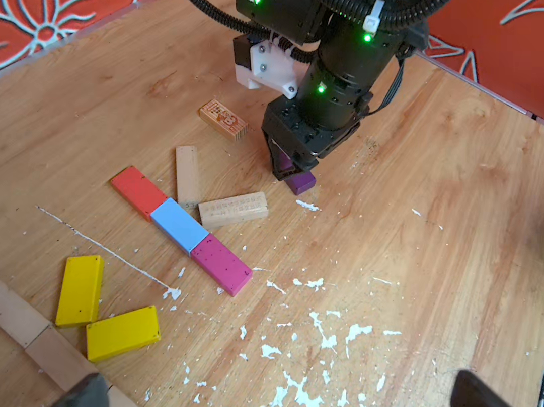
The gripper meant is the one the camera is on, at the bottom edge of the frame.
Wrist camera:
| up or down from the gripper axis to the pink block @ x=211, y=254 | down |
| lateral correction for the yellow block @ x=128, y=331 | left |
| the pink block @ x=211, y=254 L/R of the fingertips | left |
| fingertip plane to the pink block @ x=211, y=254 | 22cm |
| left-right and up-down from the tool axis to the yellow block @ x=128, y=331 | left 13cm; down 15cm |
